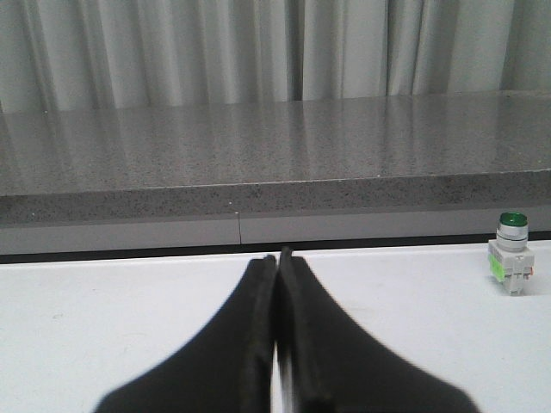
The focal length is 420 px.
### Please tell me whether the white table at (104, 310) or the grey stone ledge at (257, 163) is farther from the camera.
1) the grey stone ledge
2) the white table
1

